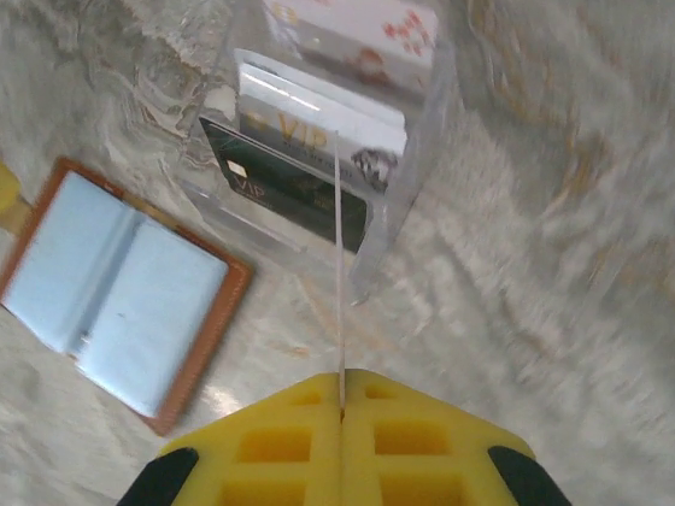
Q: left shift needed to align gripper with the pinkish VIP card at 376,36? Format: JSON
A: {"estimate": false}
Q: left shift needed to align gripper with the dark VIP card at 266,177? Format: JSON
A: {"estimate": true}
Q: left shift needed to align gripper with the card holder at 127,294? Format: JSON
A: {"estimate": true}
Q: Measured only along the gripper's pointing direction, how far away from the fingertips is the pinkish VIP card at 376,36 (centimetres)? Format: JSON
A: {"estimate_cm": 14.0}
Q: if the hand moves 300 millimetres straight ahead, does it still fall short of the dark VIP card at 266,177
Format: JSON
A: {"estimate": false}
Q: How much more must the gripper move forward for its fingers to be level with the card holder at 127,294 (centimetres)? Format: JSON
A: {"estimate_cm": 15.1}
